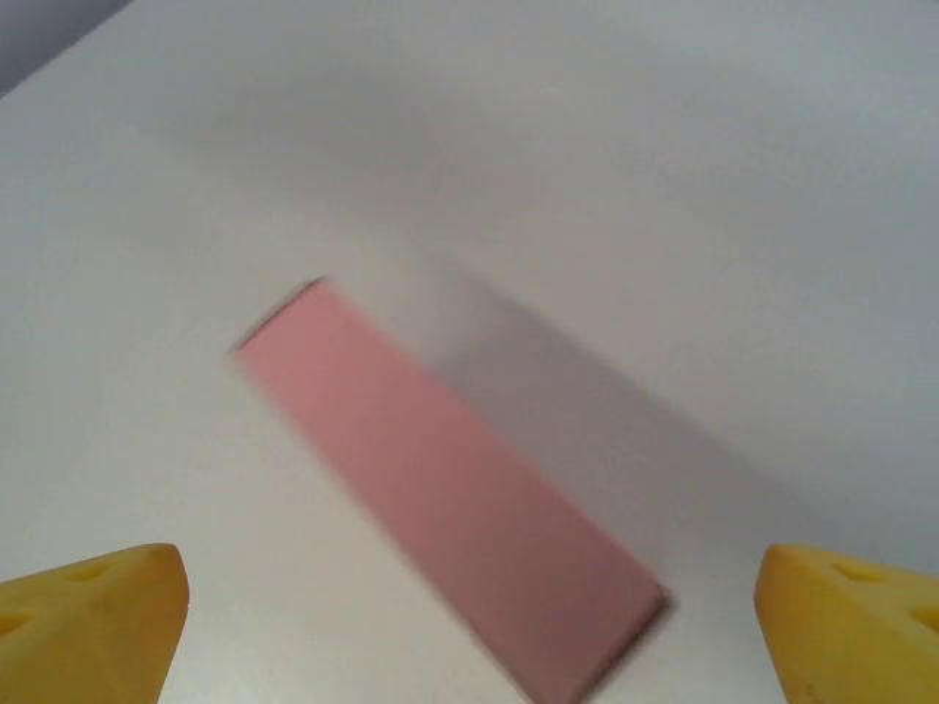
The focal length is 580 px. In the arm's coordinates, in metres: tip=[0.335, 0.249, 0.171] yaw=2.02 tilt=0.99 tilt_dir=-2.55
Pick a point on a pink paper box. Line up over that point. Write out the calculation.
Pink paper box: at (549, 593)
Where the gripper would land: (531, 607)
Offset right in the picture ≈ 0.005 m
Offset up in the picture ≈ 0.003 m
Picture right, in the arm's axes = (cos(yaw), sin(yaw)) = (cos(2.02), sin(2.02)) = (-0.434, 0.901)
Picture up, in the arm's axes = (-sin(yaw), cos(yaw)) = (-0.901, -0.434)
Move = offset right × picture right + offset up × picture up = 0.005 × (-0.434, 0.901) + 0.003 × (-0.901, -0.434) = (-0.005, 0.003) m
Target = tip + move = (0.335, 0.249) + (-0.005, 0.003) = (0.330, 0.252) m
Distance to move = √((-0.005)² + 0.003²) = 0.006 m
Lined up before the move (within 0.02 m)? 0.006 < 0.02, so yes
